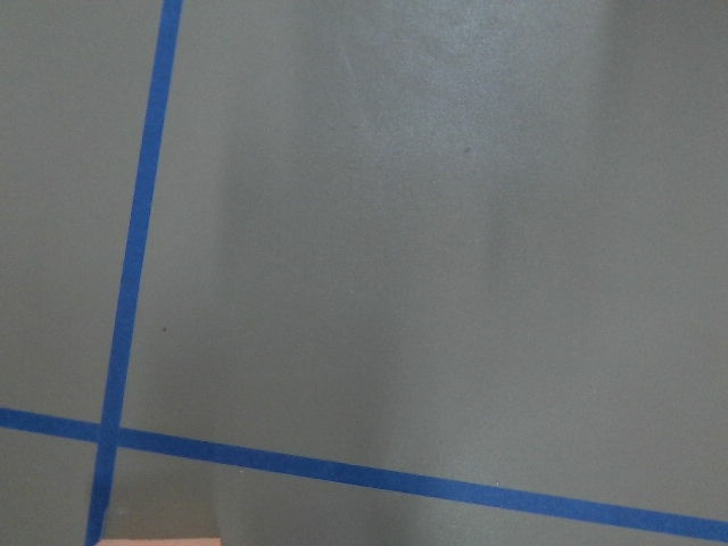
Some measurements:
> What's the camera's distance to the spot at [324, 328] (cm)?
Around 26.1 centimetres.
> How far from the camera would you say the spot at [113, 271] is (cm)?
Around 26.6 centimetres.
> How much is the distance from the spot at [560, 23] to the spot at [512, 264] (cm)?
Around 12.0 centimetres.
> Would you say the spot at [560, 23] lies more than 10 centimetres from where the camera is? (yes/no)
Yes.
